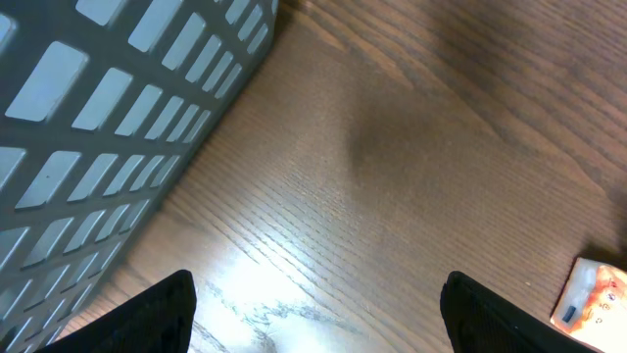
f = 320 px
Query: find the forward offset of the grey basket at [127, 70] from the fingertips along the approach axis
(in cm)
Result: I'd say 5.4 cm.
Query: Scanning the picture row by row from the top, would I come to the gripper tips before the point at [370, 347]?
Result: Yes.
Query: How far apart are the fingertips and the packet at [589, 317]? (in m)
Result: 0.234 m, roughly.
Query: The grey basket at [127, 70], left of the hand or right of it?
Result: Hmm, left.
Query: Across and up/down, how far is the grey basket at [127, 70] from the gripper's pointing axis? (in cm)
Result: Shift 7.0 cm to the left and 5.6 cm up.
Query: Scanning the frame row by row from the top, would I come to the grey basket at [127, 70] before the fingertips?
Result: Yes.
